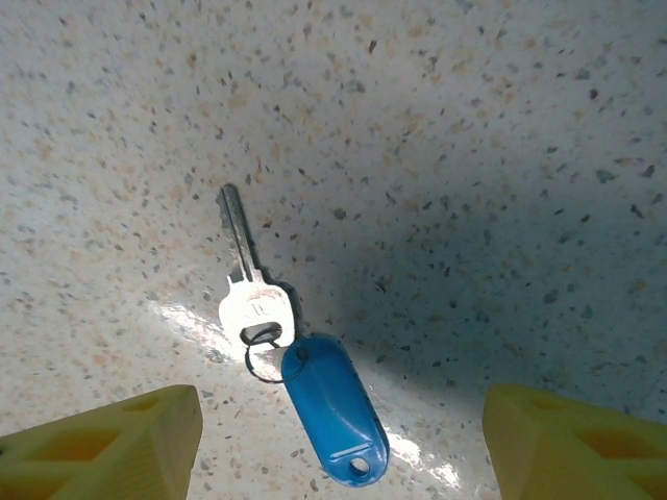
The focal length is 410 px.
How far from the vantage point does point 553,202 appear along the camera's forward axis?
0.107 metres

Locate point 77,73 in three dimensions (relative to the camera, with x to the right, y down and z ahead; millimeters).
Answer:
(-87, -61, 137)

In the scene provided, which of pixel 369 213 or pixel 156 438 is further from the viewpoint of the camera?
pixel 369 213

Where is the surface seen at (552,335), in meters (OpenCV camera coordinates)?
(0.059, 0.022, 0.110)

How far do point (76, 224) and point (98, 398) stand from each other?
0.204ft

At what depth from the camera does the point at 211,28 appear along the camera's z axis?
12.5 cm

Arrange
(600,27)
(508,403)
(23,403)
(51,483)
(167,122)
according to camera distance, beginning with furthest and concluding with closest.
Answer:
(23,403) > (167,122) > (600,27) > (508,403) > (51,483)

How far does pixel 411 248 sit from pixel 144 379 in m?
0.100

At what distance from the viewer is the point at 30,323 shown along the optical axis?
14.9cm

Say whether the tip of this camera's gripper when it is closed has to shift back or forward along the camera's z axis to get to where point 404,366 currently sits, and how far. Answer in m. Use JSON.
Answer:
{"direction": "forward", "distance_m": 0.026}

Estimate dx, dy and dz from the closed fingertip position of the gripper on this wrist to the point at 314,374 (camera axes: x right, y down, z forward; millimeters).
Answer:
(-8, 1, 27)

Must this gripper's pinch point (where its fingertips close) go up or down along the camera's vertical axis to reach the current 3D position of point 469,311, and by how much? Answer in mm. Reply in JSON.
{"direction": "up", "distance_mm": 18}

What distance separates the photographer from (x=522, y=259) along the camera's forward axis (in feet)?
0.361

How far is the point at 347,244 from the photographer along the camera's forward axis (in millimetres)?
120

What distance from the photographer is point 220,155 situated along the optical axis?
0.418 ft

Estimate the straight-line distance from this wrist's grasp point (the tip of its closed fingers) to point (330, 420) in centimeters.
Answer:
3.0

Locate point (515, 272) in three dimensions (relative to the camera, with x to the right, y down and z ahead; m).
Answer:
(0.049, 0.005, 0.111)

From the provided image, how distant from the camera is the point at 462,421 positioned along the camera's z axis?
0.381 feet

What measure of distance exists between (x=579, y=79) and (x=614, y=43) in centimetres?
1.1

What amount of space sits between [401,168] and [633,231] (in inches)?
2.43

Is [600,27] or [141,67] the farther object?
[141,67]

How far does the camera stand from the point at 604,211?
4.12 inches

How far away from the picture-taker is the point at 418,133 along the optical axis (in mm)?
113

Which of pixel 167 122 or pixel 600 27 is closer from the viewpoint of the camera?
pixel 600 27

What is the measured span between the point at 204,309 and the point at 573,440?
0.106m

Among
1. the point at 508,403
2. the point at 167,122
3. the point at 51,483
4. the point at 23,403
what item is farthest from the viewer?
the point at 23,403

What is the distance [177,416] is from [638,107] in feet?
0.426
